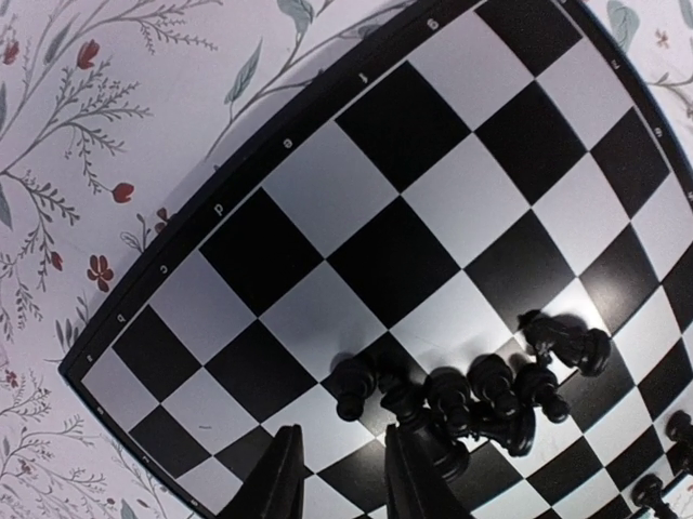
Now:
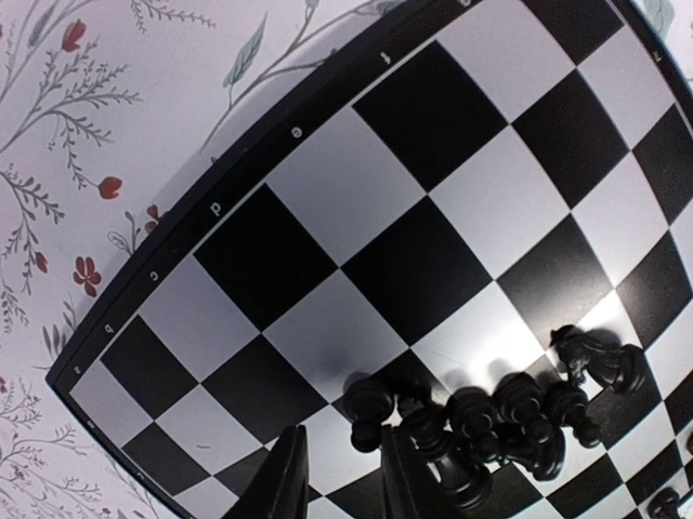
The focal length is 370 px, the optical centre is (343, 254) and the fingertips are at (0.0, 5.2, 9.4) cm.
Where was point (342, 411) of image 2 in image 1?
[329, 388]
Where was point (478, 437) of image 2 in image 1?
[450, 409]
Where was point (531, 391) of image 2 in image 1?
[500, 371]
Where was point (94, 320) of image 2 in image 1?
[108, 311]
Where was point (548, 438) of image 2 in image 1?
[515, 411]
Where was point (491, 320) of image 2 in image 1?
[461, 305]
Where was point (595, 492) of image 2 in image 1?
[574, 476]
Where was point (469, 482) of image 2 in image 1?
[445, 456]
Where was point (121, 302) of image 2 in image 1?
[133, 293]
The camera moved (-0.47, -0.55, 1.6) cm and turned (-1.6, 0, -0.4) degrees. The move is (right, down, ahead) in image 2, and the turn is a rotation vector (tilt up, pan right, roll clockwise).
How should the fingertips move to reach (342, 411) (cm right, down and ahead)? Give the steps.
In image 1: (329, 388)
Lens distortion: small
Corrected for the turn = (329, 388) rotated by (1.6, 0, 0.4) degrees = (328, 376)
Disparity in y = 376 - 411 = -35 px
Pixels from centre = 376 - 254 = 122 px
Depth = (focal length * move down - pixels from centre * move ahead) / disparity = (370 * (-0.55) - 122 * 1.6) / (-35) = (-203.5 - 195.2) / (-35) = -398.7 / (-35) = 11.4 cm
Right of the camera ≈ 0.0 cm
Down from the camera ≈ 5.2 cm
From the fingertips = (right, down, depth) - fingertips = (0.0, 5.2, 11.4) - (0.0, 5.2, 9.4) = (0.0, 0.0, 2.0) cm
Between the fingers? no
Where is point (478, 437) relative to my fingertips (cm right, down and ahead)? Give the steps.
In image 1: (450, 409)
Lens distortion: too large to triangulate
Depth ≈ 9.0 cm
Right of the camera ≈ 3.8 cm
Down from the camera ≈ 5.1 cm
From the fingertips = (right, down, depth) - fingertips = (3.8, 5.1, 9.0) - (0.0, 5.2, 9.4) = (3.8, -0.1, -0.4) cm
Between the fingers? maybe
